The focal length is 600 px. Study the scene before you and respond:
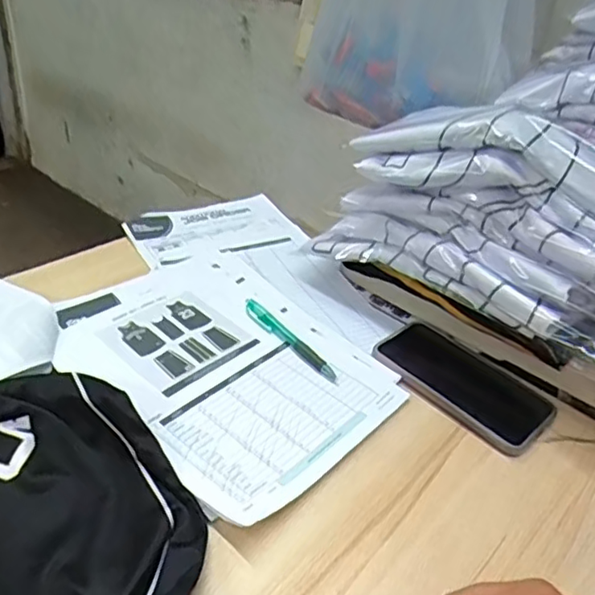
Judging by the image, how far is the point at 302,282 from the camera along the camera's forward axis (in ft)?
2.29

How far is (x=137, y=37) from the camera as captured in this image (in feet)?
6.33

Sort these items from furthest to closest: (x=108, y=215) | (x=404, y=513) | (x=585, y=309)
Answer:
(x=108, y=215), (x=585, y=309), (x=404, y=513)

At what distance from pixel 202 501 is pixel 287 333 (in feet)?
0.69

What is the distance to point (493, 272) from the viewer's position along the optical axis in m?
0.54

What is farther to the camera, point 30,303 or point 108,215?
point 108,215

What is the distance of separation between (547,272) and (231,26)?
139.5 centimetres

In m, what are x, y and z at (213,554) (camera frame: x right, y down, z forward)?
(-0.058, 0.177, 0.416)

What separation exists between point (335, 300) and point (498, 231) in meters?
0.20

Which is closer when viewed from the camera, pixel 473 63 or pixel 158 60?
pixel 473 63

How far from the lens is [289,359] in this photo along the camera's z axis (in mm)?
580

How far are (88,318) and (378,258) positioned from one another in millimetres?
297

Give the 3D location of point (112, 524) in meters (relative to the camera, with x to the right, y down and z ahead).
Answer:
(-0.126, 0.155, 0.412)

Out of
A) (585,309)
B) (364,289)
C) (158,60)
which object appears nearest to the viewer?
(585,309)

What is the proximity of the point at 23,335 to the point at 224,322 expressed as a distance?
0.613ft

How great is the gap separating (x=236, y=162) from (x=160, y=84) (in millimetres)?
360

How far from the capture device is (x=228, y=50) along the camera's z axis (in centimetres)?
166.4

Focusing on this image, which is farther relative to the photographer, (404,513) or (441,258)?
(441,258)

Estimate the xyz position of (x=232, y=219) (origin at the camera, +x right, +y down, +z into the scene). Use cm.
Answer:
(-8.7, -10.5, 81.0)

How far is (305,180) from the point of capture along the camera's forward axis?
151.6 centimetres

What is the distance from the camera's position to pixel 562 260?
503mm

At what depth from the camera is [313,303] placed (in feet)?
2.18

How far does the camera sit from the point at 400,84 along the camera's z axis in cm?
77.4
